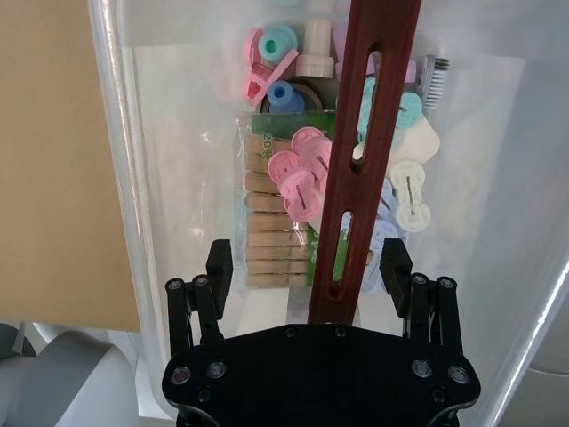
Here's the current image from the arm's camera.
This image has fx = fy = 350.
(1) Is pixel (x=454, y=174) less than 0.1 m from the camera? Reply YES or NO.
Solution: NO.
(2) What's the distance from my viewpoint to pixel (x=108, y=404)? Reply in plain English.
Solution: 0.512 m.
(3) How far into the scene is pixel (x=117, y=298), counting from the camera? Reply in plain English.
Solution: Looks like 0.442 m.
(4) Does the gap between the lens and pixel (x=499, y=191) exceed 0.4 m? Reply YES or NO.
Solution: NO.
